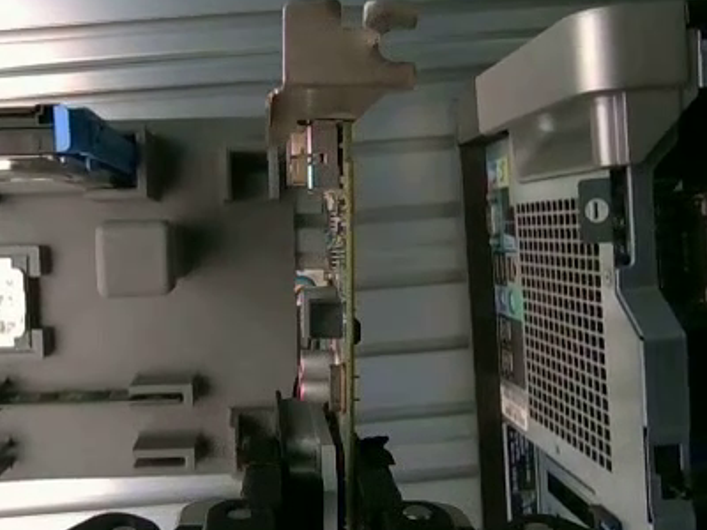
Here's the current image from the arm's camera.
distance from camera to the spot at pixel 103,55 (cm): 39.1
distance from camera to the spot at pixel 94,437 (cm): 39.4
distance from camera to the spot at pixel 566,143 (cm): 29.7
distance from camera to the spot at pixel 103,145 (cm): 27.8
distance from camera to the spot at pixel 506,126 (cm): 33.5
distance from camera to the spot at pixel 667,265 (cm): 41.8
